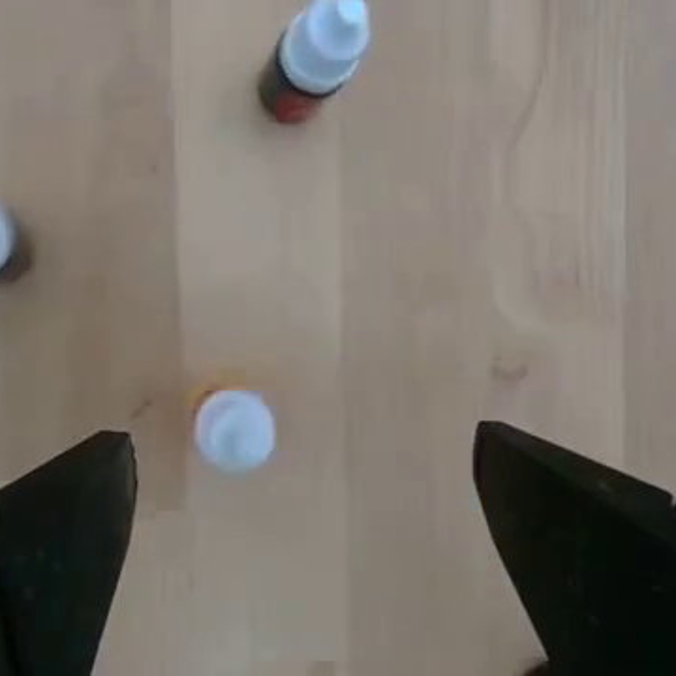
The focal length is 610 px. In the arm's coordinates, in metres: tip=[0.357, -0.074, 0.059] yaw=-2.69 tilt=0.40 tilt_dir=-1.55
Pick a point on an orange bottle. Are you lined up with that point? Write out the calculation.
Orange bottle: pixel (237, 430)
Where the gripper would land: (280, 424)
Error right in the picture ~ -0.009 m
Error up in the picture ~ -0.001 m
Picture right, in the arm's axes = (cos(yaw), sin(yaw)) = (cos(-2.69), sin(-2.69)) = (-0.900, -0.436)
Picture up, in the arm's axes = (-sin(yaw), cos(yaw)) = (0.436, -0.900)
Move = error right * picture right + error up * picture up = -0.009 * (-0.900, -0.436) + (-0.001) * (0.436, -0.900) = (0.008, 0.005) m
Goal = tip + move = (0.357, -0.074) + (0.008, 0.005) = (0.365, -0.069) m
Distance to move = sqrt(0.008**2 + 0.005**2) = 0.009 m
Lined up (within 0.02 m)? 0.009 < 0.02, so yes
